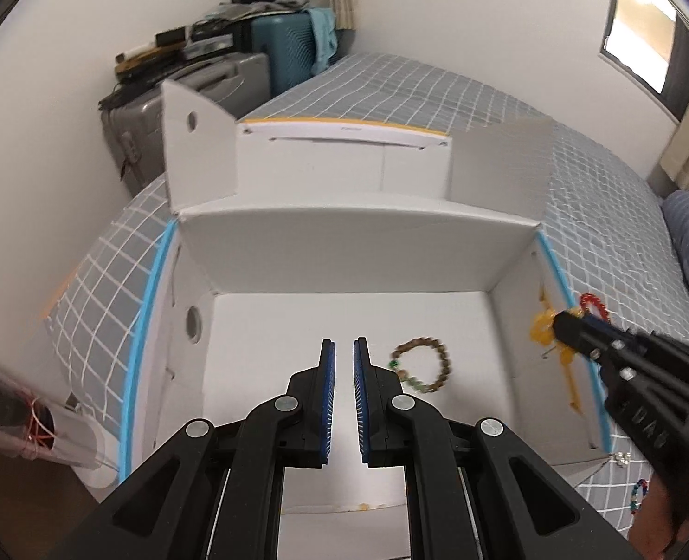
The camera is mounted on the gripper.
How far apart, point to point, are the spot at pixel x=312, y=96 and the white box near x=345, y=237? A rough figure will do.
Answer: Approx. 65 cm
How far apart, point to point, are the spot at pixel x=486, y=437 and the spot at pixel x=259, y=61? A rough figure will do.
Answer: Approx. 88 cm
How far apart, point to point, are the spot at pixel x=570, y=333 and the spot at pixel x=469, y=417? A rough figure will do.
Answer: Approx. 16 cm
